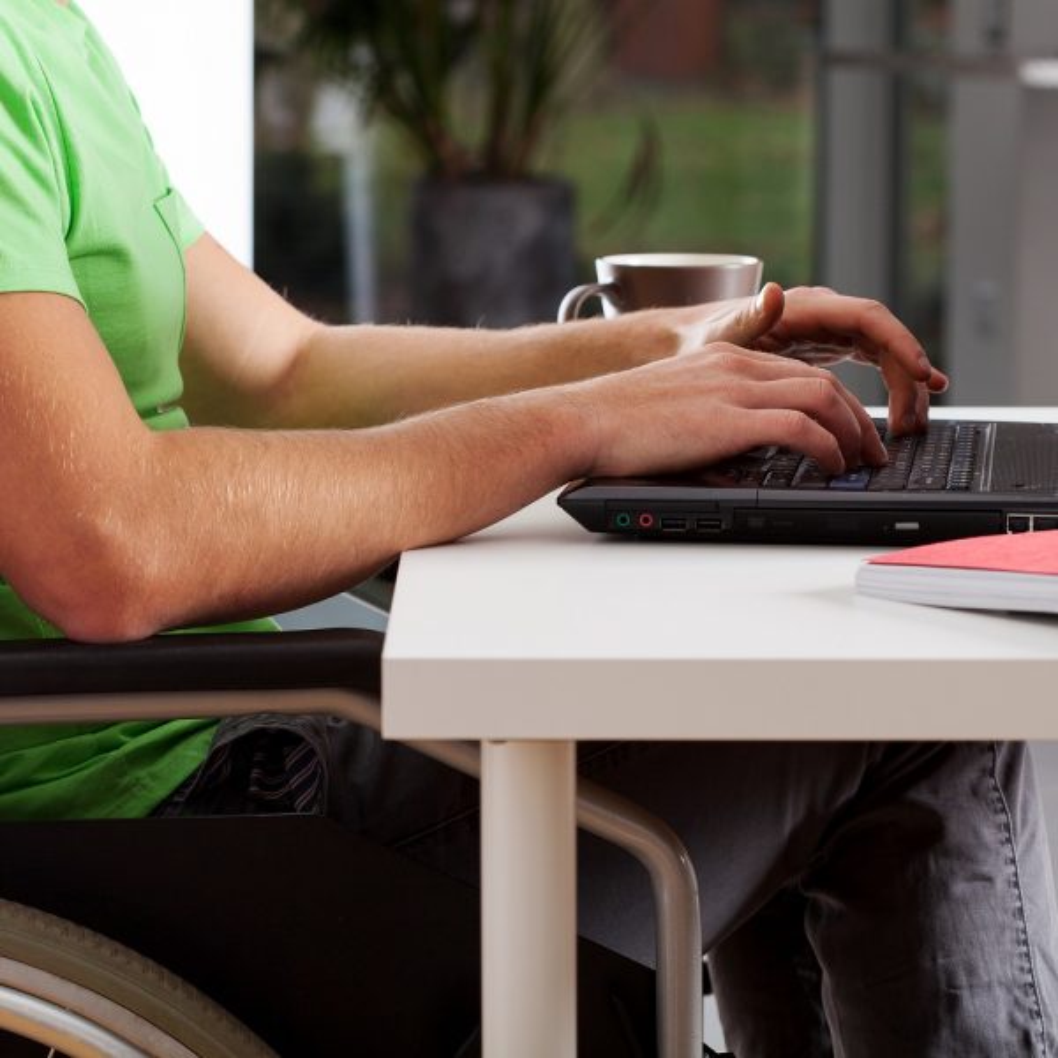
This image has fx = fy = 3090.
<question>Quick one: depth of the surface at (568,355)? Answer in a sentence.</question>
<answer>The range from the camera to the surface at (568,355) is 204 centimetres.</answer>
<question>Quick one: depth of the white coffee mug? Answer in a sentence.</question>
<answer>The range from the camera to the white coffee mug is 205 centimetres.</answer>
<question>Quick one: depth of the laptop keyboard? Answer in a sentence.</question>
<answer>The range from the camera to the laptop keyboard is 168 centimetres.</answer>
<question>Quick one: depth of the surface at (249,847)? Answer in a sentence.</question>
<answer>The range from the camera to the surface at (249,847) is 161 centimetres.</answer>
